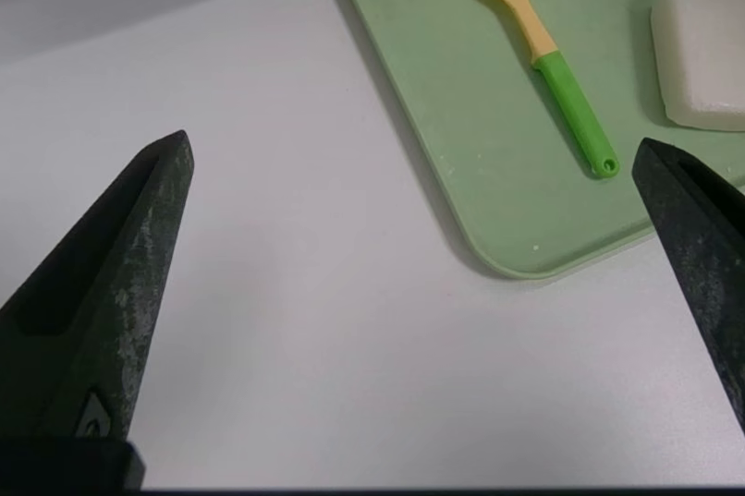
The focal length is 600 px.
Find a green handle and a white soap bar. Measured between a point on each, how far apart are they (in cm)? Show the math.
Green handle: pixel (553, 67), depth: about 32.8 cm
White soap bar: pixel (717, 49), depth: about 32.0 cm
Offset across the image: about 8.8 cm
Depth offset = 32.8 - 32.0 = 0.8 cm
Straight-line distance = sqrt(offset across the image^2 + depth offset^2) = sqrt(8.8^2 + 0.8^2) = 8.8 cm
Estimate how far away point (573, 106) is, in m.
0.322
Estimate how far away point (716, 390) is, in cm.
29.1
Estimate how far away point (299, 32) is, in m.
0.345
